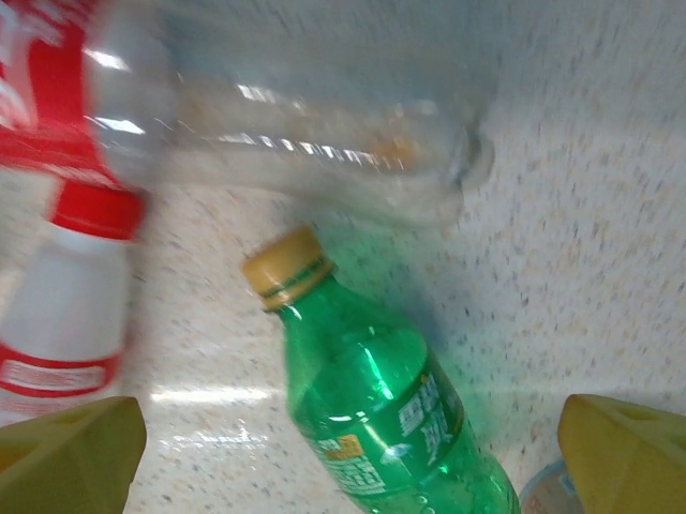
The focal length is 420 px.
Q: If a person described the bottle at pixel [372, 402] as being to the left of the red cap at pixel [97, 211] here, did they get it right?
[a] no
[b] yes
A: a
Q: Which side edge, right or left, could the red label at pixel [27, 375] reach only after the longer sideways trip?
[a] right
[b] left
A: a
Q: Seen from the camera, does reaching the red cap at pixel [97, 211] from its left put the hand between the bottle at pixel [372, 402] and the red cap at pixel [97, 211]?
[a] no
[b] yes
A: a
